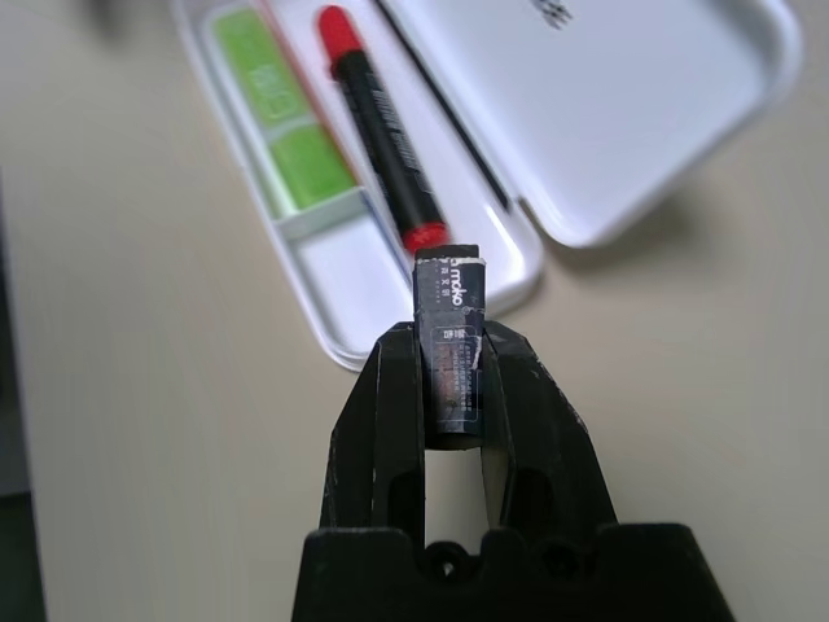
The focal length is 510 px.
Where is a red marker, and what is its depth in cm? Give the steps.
Position in the image: (404, 184)
Edges: (361, 136), (399, 120)
Size in the image = sqrt((399 - 361)^2 + (136 - 120)^2) = 41 px
Real size ≈ 1.6 cm
Distance = focal length * real size / size in the image = 510 * 1.6 / 41 = 19.9 cm
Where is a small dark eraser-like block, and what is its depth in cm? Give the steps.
Position in the image: (450, 272)
Edges: (449, 246), (449, 449)
Size in the image = 449 - 246 = 203 px
Real size ≈ 4.6 cm
Distance = focal length * real size / size in the image = 510 * 4.6 / 203 = 11.6 cm
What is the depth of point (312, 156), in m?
0.196
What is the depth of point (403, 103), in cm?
21.8
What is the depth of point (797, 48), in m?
0.124
